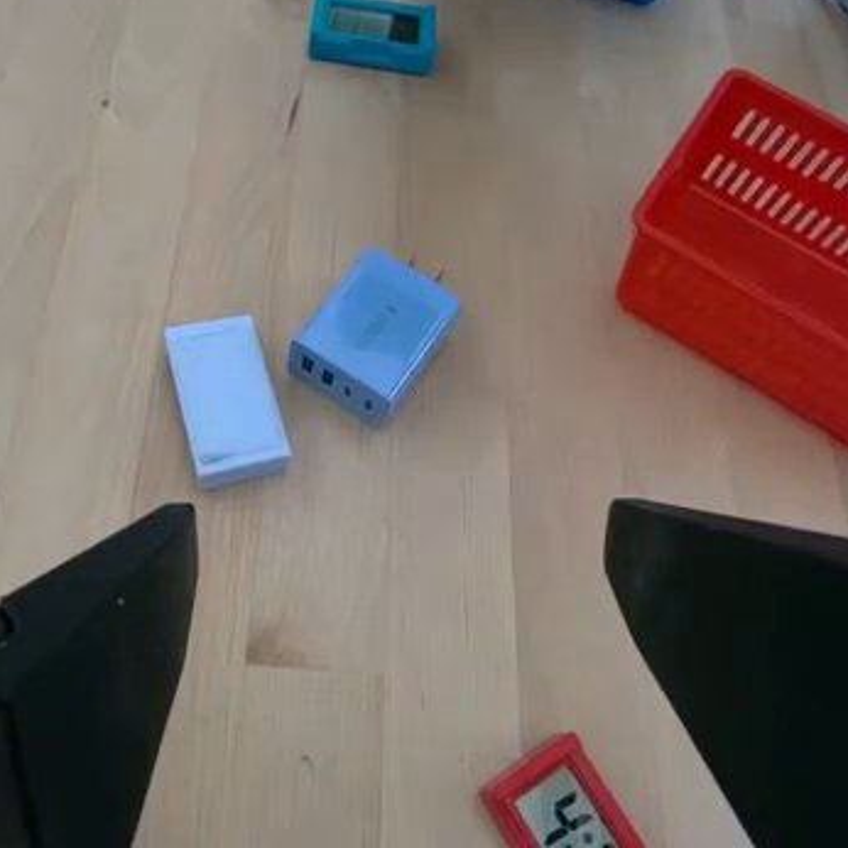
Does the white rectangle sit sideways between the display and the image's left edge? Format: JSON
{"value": "yes"}
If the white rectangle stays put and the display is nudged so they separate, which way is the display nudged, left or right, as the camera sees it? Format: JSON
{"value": "right"}
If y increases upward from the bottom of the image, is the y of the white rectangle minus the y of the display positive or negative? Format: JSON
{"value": "positive"}
